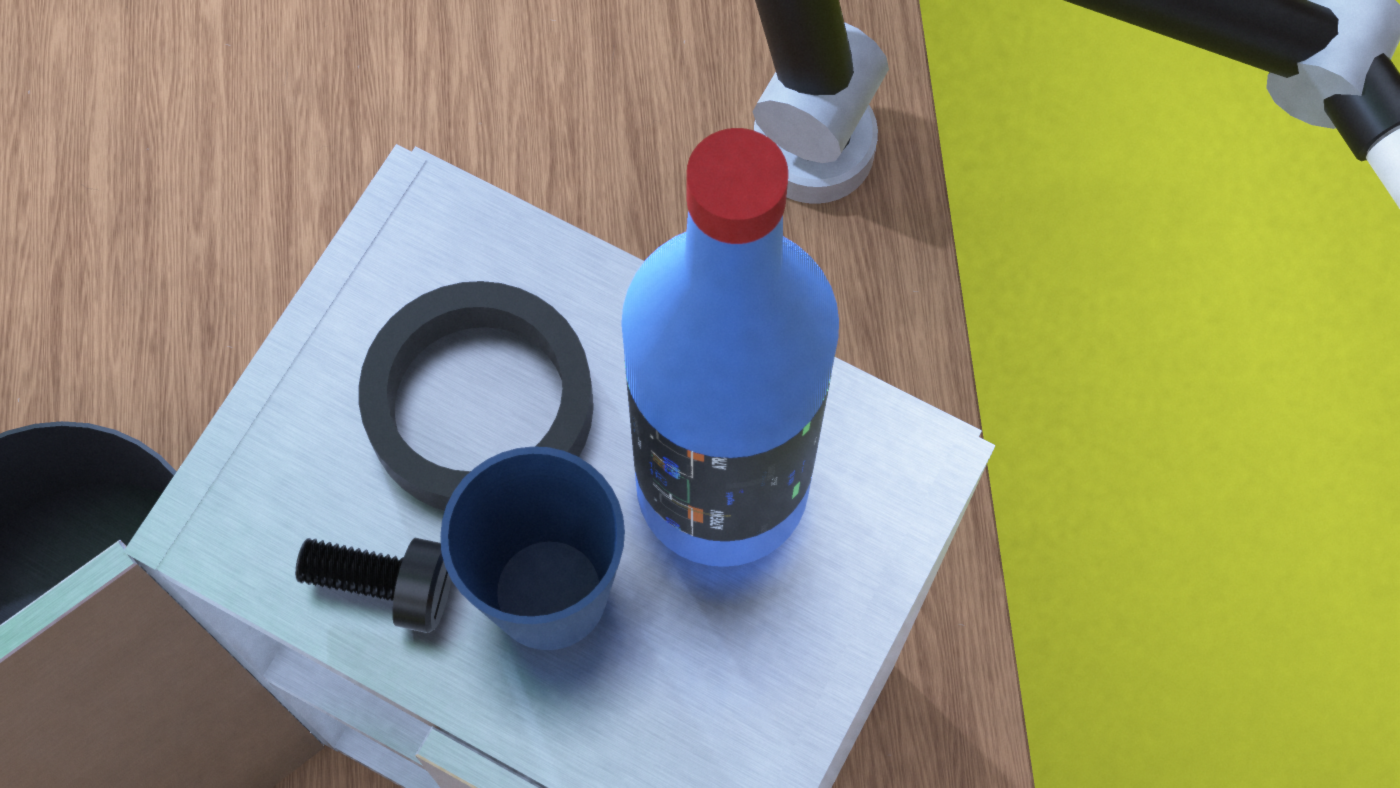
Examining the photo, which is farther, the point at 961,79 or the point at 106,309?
the point at 961,79

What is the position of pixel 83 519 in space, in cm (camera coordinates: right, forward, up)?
(-41.9, 131.9, -8.5)

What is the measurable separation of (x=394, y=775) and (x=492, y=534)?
49.5 cm

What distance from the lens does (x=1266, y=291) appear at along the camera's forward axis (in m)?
2.315

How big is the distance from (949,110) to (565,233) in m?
1.574

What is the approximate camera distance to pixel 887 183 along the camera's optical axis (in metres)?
1.413

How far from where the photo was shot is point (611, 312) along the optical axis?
0.879 meters

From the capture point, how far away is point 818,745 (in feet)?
2.662

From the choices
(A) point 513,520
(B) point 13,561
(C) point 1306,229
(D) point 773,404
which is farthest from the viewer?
(C) point 1306,229

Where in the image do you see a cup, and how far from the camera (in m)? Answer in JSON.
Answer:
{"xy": [535, 544], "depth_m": 0.837}

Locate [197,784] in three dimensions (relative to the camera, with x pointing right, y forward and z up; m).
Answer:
(-0.297, 1.145, -0.231)

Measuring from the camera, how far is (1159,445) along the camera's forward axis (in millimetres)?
2247

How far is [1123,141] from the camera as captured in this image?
2.383 meters

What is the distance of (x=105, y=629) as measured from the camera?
2.859ft

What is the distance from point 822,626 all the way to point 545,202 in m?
0.645

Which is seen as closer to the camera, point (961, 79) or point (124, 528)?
point (124, 528)

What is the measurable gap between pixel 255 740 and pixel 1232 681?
132.0cm

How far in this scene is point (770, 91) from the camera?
131.2 centimetres
